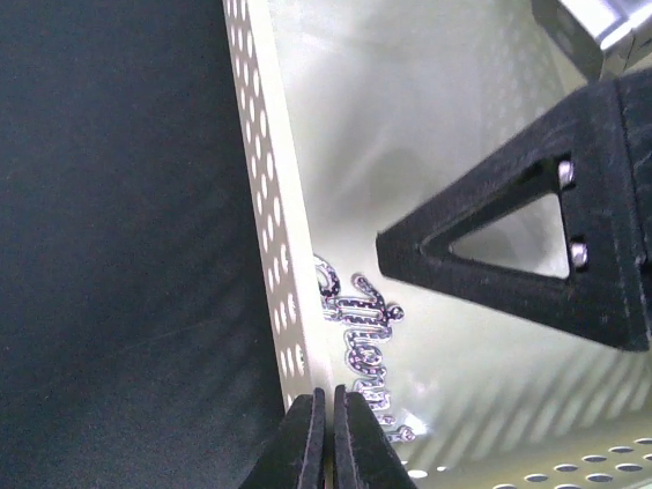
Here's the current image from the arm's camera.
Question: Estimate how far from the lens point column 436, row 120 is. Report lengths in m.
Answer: About 0.225 metres.

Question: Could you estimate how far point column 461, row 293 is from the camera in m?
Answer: About 0.138 metres.

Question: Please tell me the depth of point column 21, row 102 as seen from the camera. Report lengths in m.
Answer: About 0.179 metres.

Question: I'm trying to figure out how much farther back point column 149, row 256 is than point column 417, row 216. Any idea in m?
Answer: About 0.027 metres.

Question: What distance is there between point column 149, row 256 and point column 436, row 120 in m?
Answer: About 0.148 metres.

